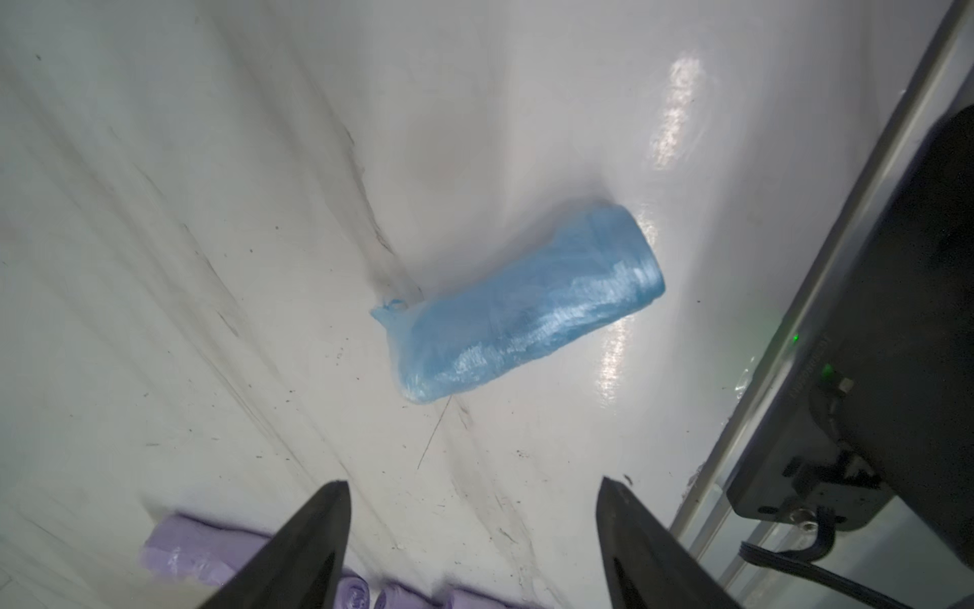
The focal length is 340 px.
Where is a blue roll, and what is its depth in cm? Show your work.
Location: (464, 337)
Opposite edges: (392, 363), (648, 245)
Size in pixels = √((648 − 392)² + (363 − 245)²) = 282 px
Real size ≈ 10.3 cm
Distance from the camera = focal length × real size / size in pixels = 340 × 10.3 / 282 = 12.4 cm
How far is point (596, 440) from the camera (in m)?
0.193
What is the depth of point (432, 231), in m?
0.147
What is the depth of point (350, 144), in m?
0.137
